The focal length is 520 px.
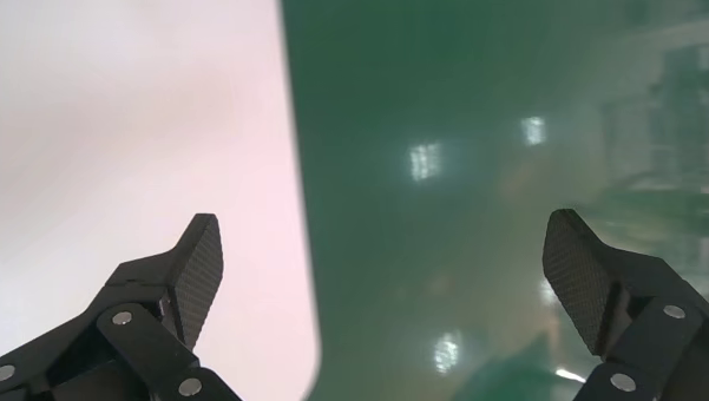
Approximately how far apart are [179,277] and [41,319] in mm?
219

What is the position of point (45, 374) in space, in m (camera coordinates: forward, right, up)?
(0.087, -0.053, -0.030)

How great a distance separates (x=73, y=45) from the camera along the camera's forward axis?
0.294m

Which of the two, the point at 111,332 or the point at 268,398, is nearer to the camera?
the point at 111,332

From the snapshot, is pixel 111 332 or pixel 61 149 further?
pixel 61 149

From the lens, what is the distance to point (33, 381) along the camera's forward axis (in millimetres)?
86

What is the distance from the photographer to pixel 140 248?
320 mm

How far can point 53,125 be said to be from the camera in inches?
11.30

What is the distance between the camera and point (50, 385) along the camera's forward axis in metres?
0.088

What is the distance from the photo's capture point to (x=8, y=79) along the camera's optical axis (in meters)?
0.272

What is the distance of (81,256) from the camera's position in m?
0.298

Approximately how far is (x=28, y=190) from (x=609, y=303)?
288mm

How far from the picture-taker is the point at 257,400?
1.254 ft

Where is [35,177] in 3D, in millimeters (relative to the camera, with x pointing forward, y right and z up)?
(281, -175, 13)

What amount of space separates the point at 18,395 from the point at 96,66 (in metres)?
0.267

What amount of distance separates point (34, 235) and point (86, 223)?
0.027 m

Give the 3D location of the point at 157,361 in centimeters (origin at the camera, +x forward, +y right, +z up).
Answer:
(8.7, -3.3, -2.7)

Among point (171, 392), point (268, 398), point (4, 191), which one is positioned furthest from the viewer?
point (268, 398)

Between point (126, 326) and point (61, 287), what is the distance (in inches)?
9.14

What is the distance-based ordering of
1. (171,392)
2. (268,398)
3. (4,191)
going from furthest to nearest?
(268,398)
(4,191)
(171,392)

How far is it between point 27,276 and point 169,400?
0.250m

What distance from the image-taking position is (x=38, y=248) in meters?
0.283

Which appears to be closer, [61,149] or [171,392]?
[171,392]
